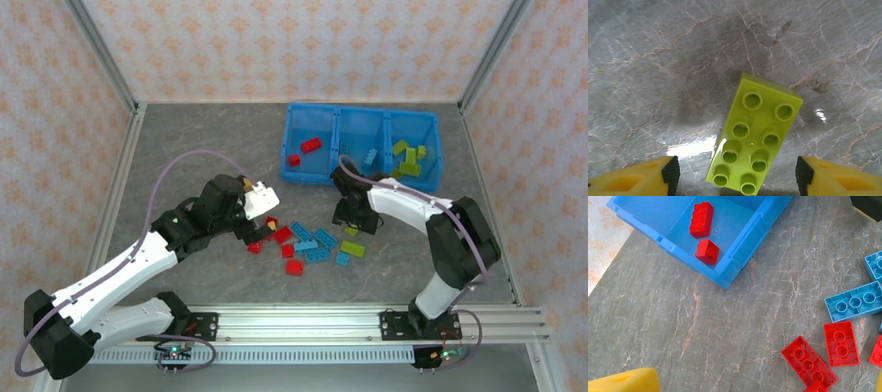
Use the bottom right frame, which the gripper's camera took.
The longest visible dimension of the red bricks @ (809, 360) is 62 millimeters.
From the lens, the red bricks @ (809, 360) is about 255 millimeters away.
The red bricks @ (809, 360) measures 33 millimeters across.
